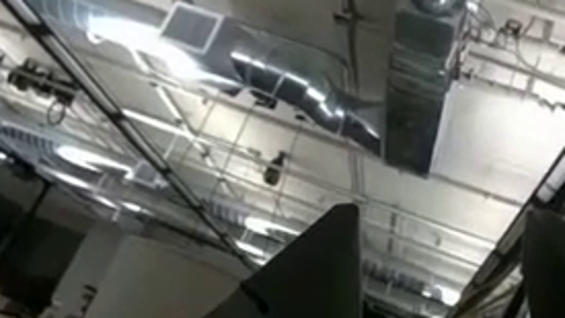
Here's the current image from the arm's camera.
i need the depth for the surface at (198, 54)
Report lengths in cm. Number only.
372

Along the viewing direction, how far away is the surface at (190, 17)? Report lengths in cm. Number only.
378

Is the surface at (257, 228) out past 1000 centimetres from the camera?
No

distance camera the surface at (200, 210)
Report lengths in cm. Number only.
612

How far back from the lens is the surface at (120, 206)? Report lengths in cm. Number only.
610

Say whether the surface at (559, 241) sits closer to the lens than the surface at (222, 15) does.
Yes

